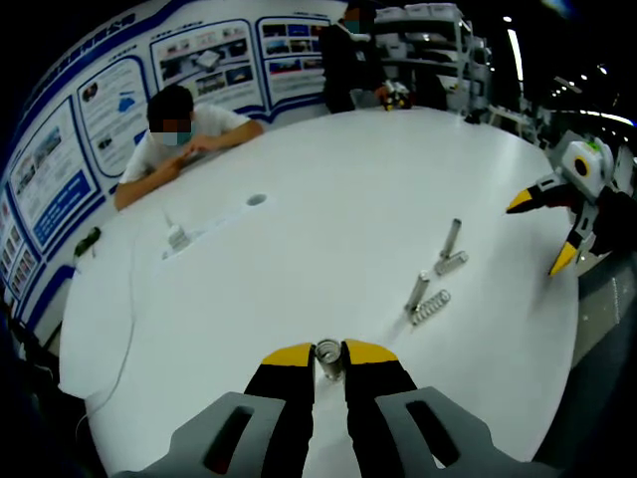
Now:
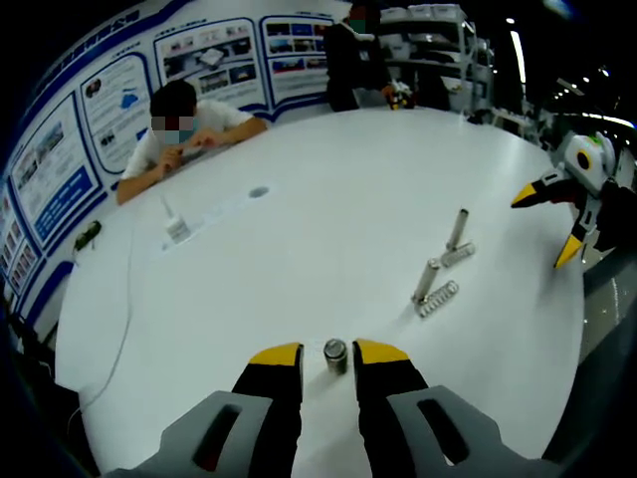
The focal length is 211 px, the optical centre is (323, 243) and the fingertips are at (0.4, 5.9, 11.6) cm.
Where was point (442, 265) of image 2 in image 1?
[435, 274]
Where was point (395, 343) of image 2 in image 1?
[385, 344]
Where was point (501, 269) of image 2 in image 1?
[495, 276]
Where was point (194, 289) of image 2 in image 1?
[196, 298]
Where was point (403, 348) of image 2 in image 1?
[392, 349]
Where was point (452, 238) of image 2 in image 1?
[445, 247]
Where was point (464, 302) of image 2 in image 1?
[457, 310]
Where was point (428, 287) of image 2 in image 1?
[420, 297]
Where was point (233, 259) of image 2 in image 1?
[233, 268]
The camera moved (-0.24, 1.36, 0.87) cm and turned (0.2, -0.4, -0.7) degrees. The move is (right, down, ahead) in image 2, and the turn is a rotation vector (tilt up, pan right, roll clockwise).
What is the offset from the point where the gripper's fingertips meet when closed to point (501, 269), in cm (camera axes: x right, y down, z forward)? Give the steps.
In image 1: (495, 276)
Lens distortion: too large to triangulate
Depth ~ 19.9 cm
Right of the camera ~ 22.7 cm
Down from the camera ~ 3.3 cm
From the fingertips = (right, down, depth) - fingertips = (22.7, 3.3, 19.9) - (0.4, 5.9, 11.6) = (22.3, -2.6, 8.3) cm
Between the fingers? no
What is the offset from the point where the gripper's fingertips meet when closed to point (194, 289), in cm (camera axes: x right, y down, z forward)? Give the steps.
In image 1: (196, 298)
Lens distortion: too large to triangulate
Depth ~ 23.2 cm
Right of the camera ~ -16.7 cm
Down from the camera ~ 5.9 cm
From the fingertips = (right, down, depth) - fingertips = (-16.7, 5.9, 23.2) - (0.4, 5.9, 11.6) = (-17.1, 0.0, 11.6) cm
Between the fingers? no
